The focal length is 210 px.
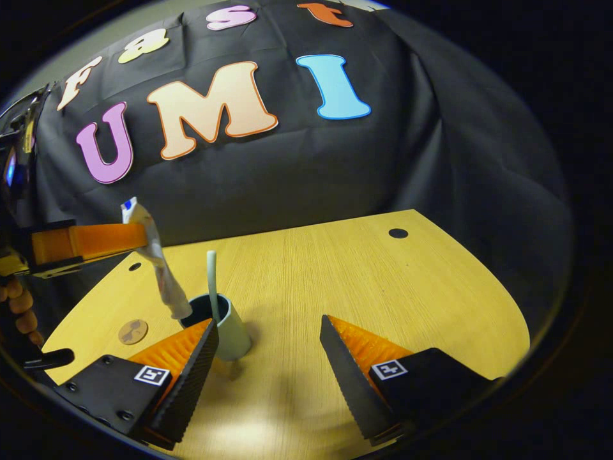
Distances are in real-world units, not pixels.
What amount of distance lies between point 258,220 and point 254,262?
19.7 cm

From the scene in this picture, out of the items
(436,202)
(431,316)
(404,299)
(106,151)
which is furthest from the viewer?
(436,202)

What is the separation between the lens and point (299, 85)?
1.544 feet

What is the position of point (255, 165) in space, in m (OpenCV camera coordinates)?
(-0.142, -0.217, 0.559)

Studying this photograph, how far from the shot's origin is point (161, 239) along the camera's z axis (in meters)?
0.612

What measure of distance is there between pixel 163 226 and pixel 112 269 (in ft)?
1.057

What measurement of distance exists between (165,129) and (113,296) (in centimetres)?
60.3

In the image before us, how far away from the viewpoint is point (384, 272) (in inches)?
15.39

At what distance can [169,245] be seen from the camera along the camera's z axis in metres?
0.629

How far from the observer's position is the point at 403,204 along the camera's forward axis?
668 mm

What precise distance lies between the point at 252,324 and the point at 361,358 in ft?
0.876

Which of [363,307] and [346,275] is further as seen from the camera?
[346,275]

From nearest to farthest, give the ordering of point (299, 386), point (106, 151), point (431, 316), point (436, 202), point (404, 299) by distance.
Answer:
point (299, 386) < point (431, 316) < point (404, 299) < point (106, 151) < point (436, 202)

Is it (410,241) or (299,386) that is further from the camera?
(410,241)

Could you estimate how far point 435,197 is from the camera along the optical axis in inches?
25.56

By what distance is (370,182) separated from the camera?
0.623m

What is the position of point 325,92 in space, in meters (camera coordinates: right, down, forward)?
(0.085, -0.467, 0.484)

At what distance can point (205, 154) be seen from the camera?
1.701 feet

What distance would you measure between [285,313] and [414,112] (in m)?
0.816

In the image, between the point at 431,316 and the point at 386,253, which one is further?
the point at 386,253

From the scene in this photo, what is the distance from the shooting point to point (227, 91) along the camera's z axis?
44.0cm

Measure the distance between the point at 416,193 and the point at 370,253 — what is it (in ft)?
1.228

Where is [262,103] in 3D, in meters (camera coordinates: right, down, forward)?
(-0.106, -0.421, 0.479)
